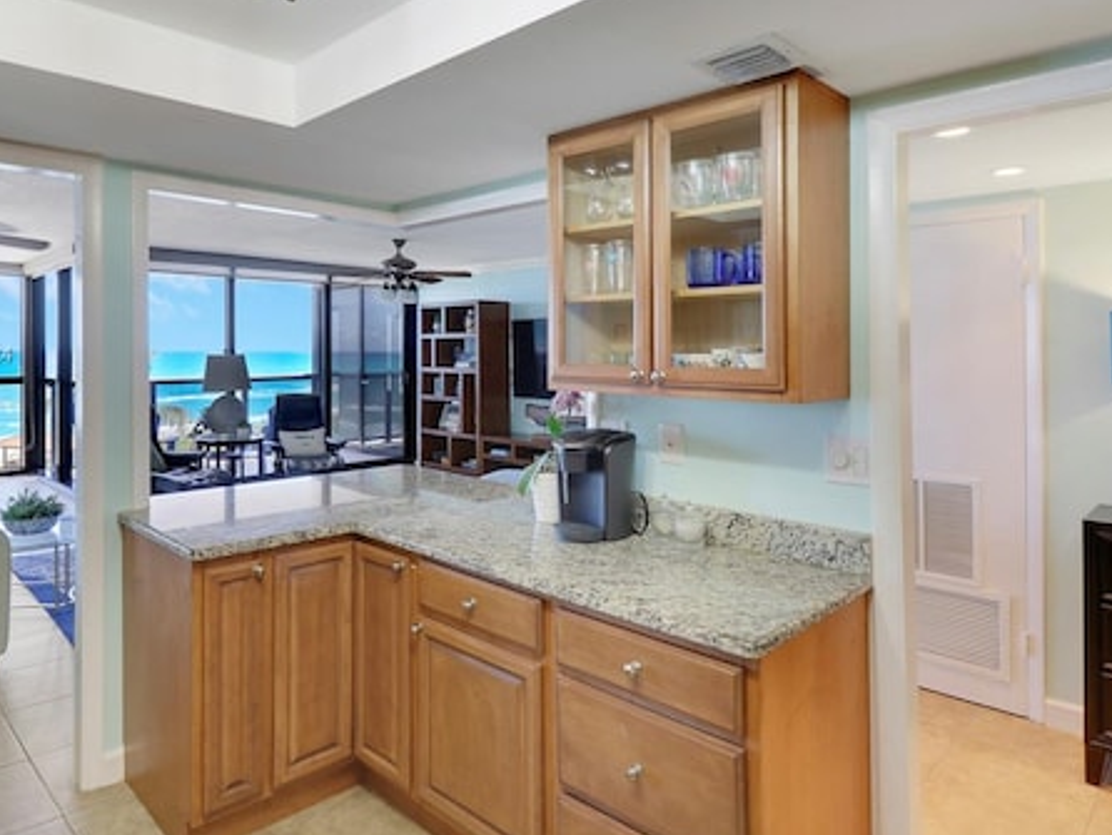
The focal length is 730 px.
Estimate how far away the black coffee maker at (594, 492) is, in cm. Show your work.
Opposite edges: (594, 428), (594, 542)
Real size: about 34.1 cm
Size in the image = 542 - 428 = 114 px
Depth = focal length * real size / size in the image = 730 * 34.1 / 114 = 218.4 cm
